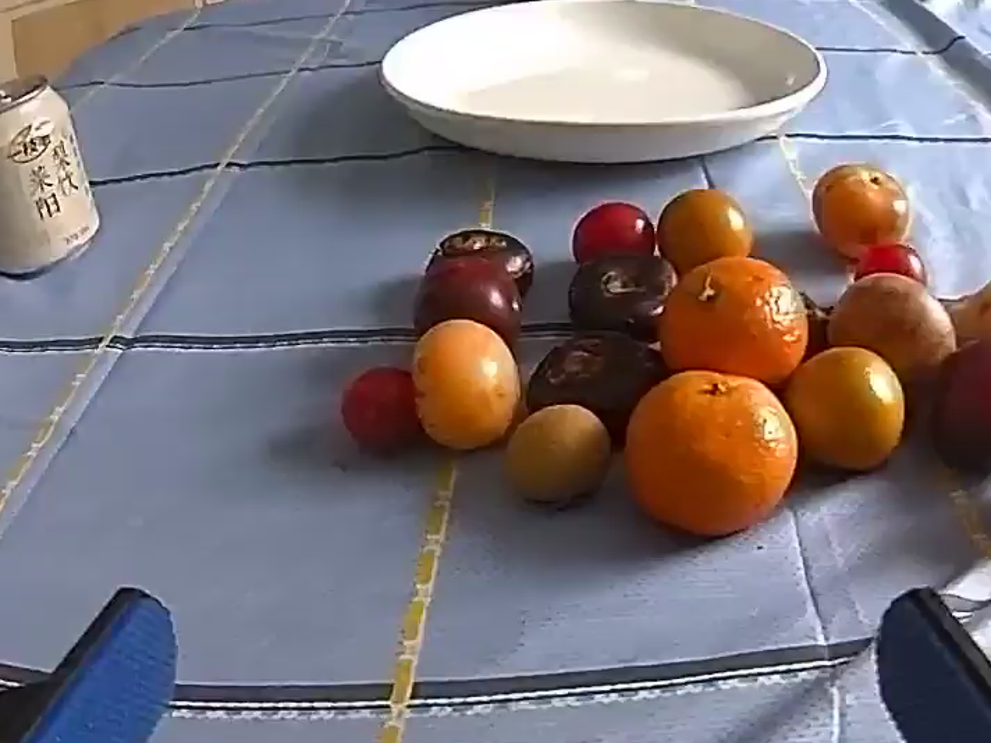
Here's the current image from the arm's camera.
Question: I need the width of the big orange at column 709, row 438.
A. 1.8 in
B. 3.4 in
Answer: A

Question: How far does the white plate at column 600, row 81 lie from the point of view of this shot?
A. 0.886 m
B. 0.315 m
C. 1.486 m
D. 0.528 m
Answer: D

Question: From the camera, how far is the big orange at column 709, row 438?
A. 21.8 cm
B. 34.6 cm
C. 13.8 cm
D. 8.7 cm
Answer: A

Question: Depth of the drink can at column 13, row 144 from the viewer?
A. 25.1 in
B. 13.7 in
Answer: B

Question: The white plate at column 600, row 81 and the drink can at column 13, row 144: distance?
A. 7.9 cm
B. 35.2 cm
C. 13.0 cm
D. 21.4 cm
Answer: B

